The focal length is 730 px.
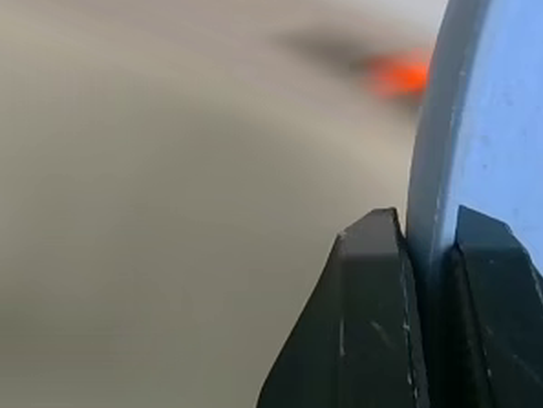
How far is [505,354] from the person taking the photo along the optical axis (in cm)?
6.7

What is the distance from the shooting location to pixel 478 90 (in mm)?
80

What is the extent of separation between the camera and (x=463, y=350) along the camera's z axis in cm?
7.1

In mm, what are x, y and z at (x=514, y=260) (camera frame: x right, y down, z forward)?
(26, 6, 76)

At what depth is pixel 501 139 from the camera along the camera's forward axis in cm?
10.6

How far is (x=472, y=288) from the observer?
0.243 ft

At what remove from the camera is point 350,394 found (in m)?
0.07

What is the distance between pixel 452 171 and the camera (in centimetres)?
8.0

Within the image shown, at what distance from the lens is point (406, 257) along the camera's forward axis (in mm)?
81

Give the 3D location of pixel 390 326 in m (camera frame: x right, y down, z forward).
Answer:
(0.012, 0.012, 0.071)

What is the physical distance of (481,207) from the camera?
0.346ft
